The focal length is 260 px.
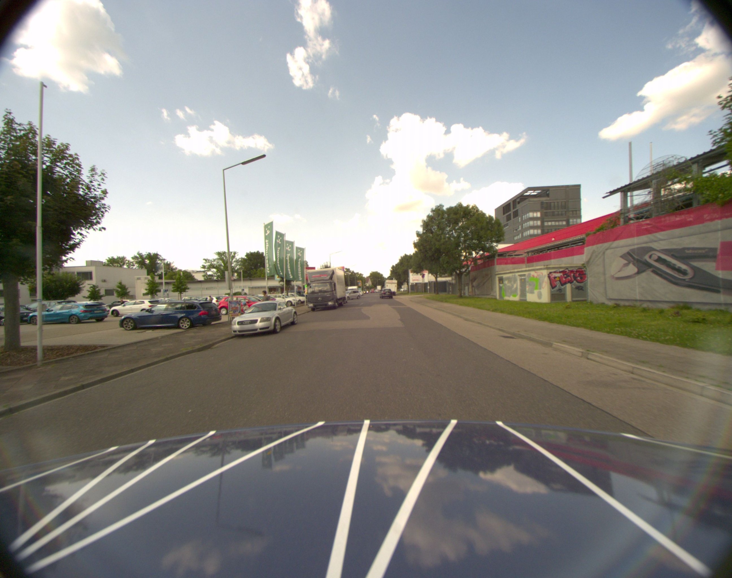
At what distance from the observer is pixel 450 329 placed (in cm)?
1117

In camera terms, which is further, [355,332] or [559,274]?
[559,274]

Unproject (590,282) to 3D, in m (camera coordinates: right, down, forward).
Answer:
(12.65, -0.50, 14.58)

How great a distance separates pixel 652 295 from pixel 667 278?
92 centimetres

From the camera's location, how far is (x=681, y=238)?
1015 cm

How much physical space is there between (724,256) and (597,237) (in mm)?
5299

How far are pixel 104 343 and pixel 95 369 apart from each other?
5029 millimetres

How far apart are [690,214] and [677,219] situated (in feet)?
1.41

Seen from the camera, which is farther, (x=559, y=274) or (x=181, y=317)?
(x=559, y=274)

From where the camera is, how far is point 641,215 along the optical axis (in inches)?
456

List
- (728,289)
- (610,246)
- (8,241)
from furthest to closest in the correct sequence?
1. (610,246)
2. (728,289)
3. (8,241)

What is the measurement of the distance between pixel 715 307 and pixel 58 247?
894 inches

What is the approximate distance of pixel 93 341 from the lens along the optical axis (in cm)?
1060

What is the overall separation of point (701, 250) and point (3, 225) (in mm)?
22709

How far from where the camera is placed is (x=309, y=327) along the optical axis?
12313 millimetres

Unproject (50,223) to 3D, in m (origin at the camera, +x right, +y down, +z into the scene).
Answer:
(-9.64, -2.08, 7.83)

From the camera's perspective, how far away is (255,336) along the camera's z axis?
973cm

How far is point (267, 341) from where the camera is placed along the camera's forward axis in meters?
9.42

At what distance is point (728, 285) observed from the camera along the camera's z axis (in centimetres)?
885

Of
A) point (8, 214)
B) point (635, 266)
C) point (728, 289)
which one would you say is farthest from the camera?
point (635, 266)

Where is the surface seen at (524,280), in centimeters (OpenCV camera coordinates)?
(1300, -98, 2130)

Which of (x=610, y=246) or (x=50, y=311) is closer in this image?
(x=610, y=246)

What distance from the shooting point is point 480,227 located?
80.4 feet
